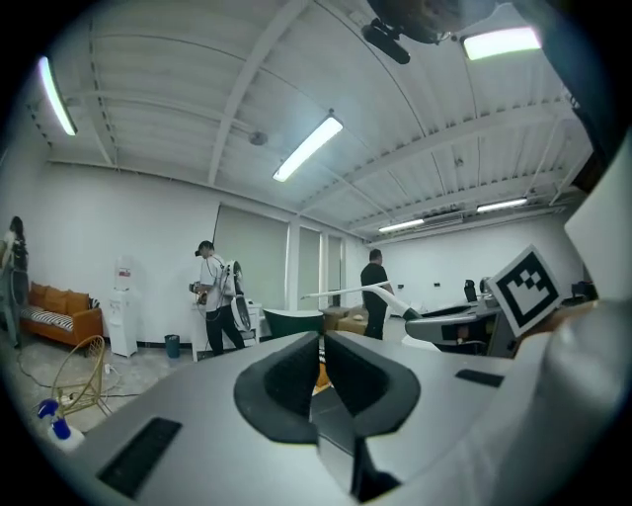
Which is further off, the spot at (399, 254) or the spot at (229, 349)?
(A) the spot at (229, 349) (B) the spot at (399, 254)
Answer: (B) the spot at (399, 254)
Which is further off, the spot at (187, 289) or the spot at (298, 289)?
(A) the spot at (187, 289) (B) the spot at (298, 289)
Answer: (B) the spot at (298, 289)
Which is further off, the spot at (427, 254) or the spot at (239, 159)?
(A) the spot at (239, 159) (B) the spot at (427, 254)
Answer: (B) the spot at (427, 254)
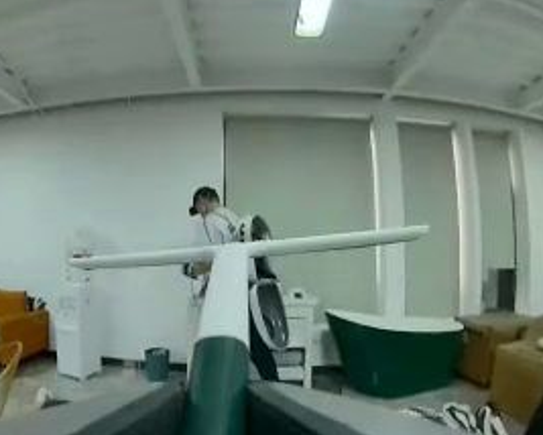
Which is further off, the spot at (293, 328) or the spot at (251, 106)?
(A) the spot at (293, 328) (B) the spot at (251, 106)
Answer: (B) the spot at (251, 106)
